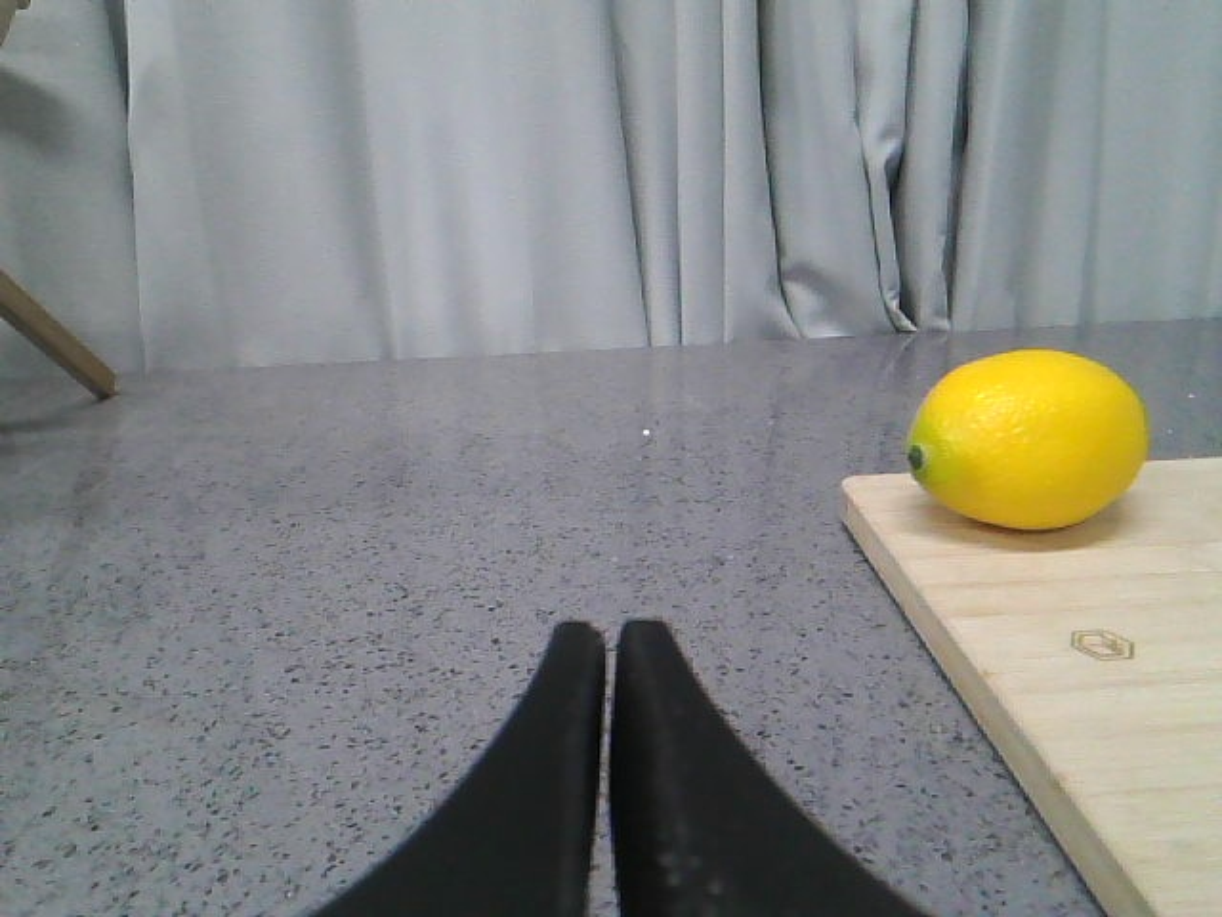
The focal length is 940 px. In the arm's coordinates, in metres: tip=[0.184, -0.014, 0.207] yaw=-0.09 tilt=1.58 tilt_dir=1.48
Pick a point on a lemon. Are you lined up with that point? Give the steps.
Lemon: at (1028, 440)
Going straight down, the gripper lands: below the image
Gap right in the image ≈ 0.139 m
Gap up in the image ≈ 0.193 m
Image right, in the arm's axes = (cos(yaw), sin(yaw)) = (cos(-0.09), sin(-0.09)) = (0.996, -0.090)
Image up, in the arm's axes = (-sin(yaw), cos(yaw)) = (0.090, 0.996)
Move = gap right · image right + gap up · image up = 0.139 · (0.996, -0.090) + 0.193 · (0.090, 0.996) = (0.156, 0.180) m
Target = tip + move = (0.184, -0.014) + (0.156, 0.180) = (0.340, 0.166) m
Length of the move = √(0.156² + 0.180²) = 0.238 m
Lined up (within 0.02 m)? 0.238 ≥ 0.02, so no
